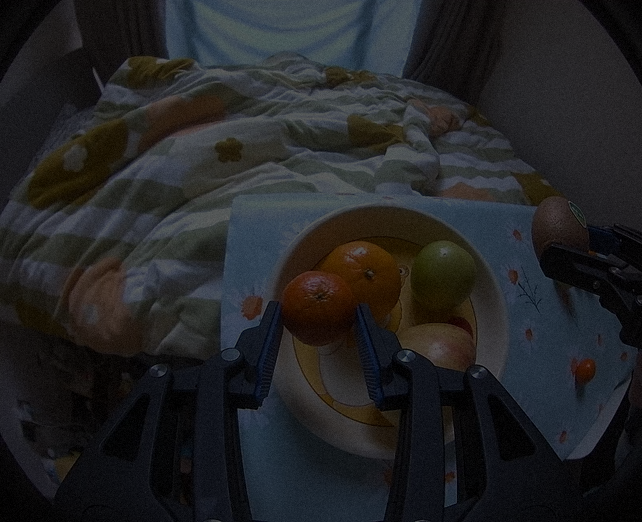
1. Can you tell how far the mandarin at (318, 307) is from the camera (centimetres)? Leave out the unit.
10.0
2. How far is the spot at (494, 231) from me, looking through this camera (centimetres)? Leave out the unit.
25.9
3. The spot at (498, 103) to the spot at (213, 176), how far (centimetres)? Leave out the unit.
136.3
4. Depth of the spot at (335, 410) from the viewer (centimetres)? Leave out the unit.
14.2
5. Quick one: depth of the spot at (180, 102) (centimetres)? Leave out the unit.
49.2
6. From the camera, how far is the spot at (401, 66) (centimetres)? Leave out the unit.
112.8
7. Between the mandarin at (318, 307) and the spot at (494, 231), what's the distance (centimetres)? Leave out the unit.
27.8
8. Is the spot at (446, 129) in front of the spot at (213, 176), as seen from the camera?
no
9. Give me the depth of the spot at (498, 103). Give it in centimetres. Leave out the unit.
87.2
